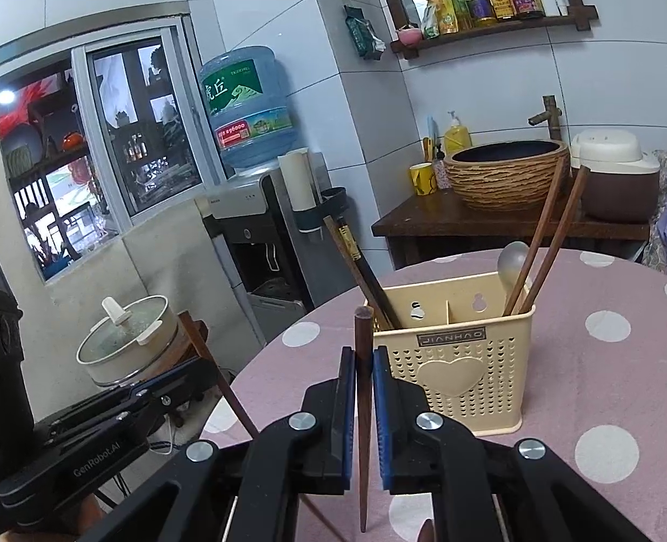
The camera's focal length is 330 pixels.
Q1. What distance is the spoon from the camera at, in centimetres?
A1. 25.2 centimetres

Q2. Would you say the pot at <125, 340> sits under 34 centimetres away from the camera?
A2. no

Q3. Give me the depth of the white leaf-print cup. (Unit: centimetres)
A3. no white leaf-print cup in this image

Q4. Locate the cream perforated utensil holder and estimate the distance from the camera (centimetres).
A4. <455, 367>, 25.0 centimetres

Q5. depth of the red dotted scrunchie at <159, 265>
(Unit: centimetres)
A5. no red dotted scrunchie in this image

